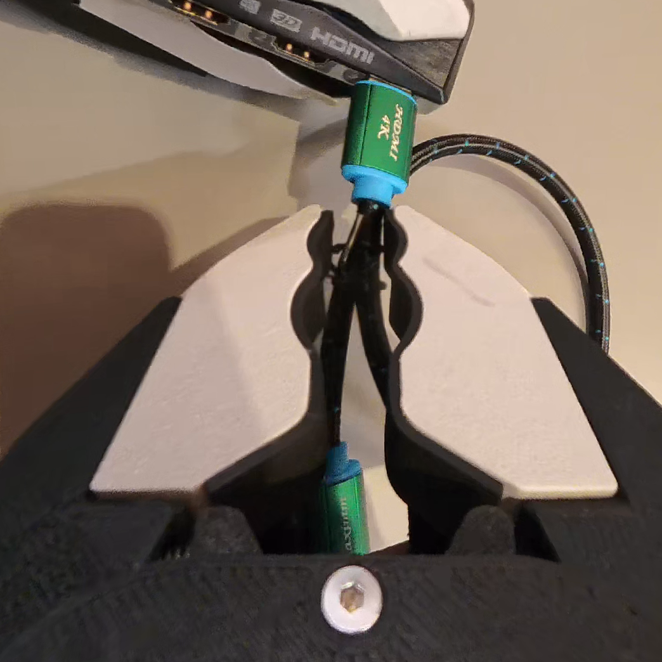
camera to the hub located at [413, 59] distance pls
(in meters) Answer: 0.121 m
How far from the camera would you say the green plug located at [378, 138] is in meters? Answer: 0.128 m
What's the depth to the spot at pixel [85, 380] in meters? Answer: 0.084 m
